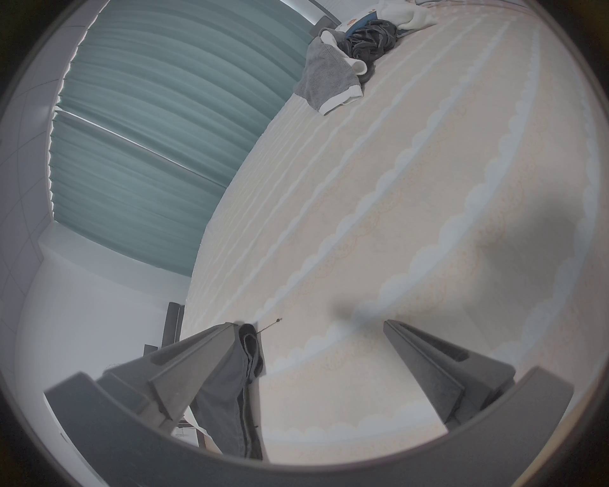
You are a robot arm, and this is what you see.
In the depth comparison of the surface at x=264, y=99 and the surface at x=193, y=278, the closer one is the surface at x=193, y=278.
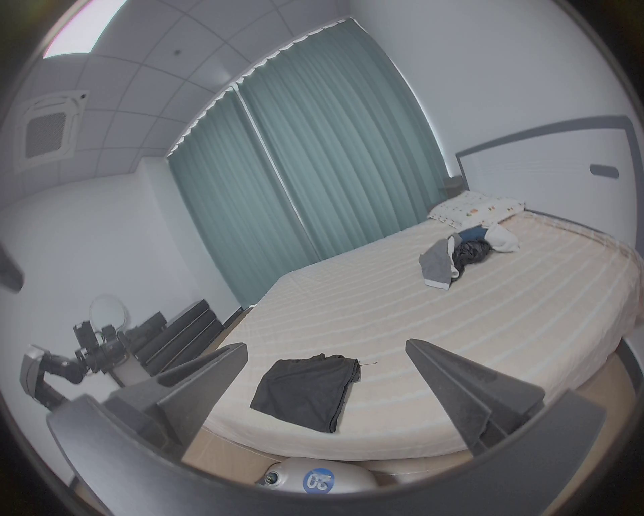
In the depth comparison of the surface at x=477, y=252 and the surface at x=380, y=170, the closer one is the surface at x=477, y=252.
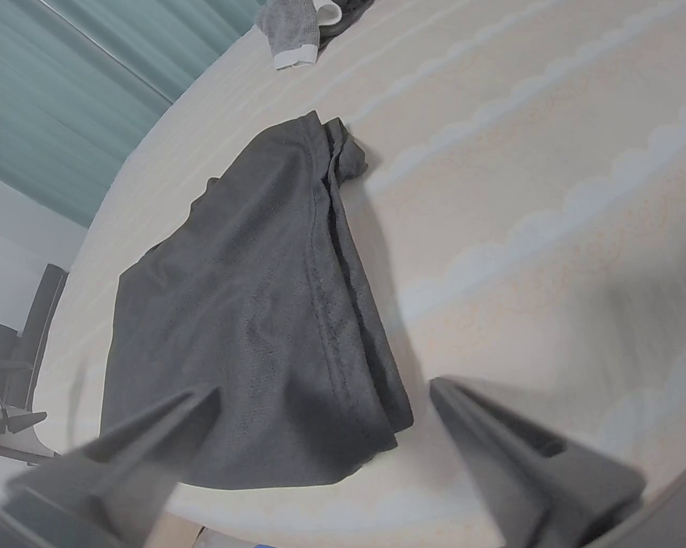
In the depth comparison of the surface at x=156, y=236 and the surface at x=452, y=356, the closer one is the surface at x=452, y=356.
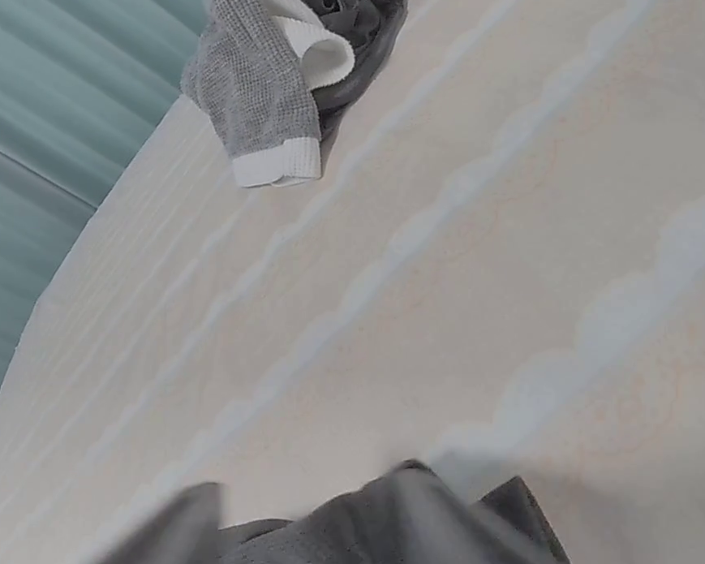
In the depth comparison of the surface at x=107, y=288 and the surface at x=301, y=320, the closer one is the surface at x=301, y=320.
